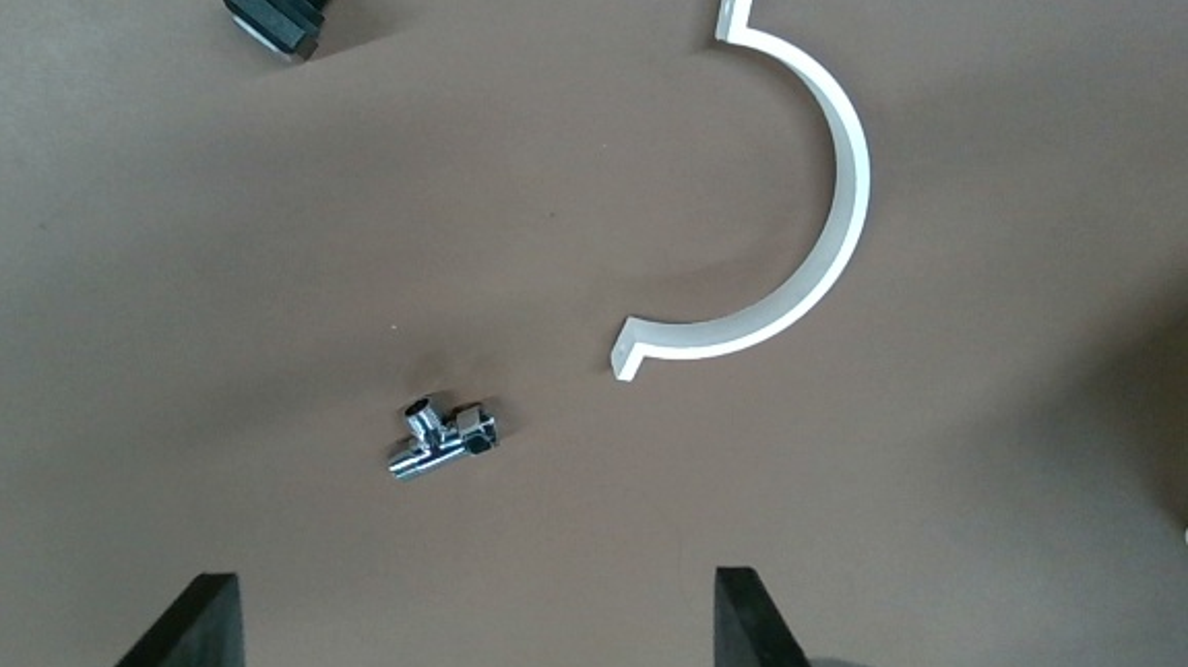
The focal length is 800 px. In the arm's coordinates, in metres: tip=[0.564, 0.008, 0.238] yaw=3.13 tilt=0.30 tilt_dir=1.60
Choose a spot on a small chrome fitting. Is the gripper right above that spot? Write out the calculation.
Small chrome fitting: at (445, 438)
Going straight down, the gripper lands at: (503, 226)
Gap right in the picture ~ -0.035 m
Gap up in the picture ~ -0.111 m
Picture right, in the arm's axes = (cos(yaw), sin(yaw)) = (cos(3.13), sin(3.13)) = (-1.000, 0.012)
Picture up, in the arm's axes = (-sin(yaw), cos(yaw)) = (-0.012, -1.000)
Move = gap right * picture right + gap up * picture up = -0.035 * (-1.000, 0.012) + (-0.111) * (-0.012, -1.000) = (0.036, 0.111) m
New position = tip + move = (0.564, 0.008) + (0.036, 0.111) = (0.600, 0.119) m
Length of the move = sqrt(0.036**2 + 0.111**2) = 0.117 m
Lined up (within 0.02 m)? 0.117 >= 0.02, so no
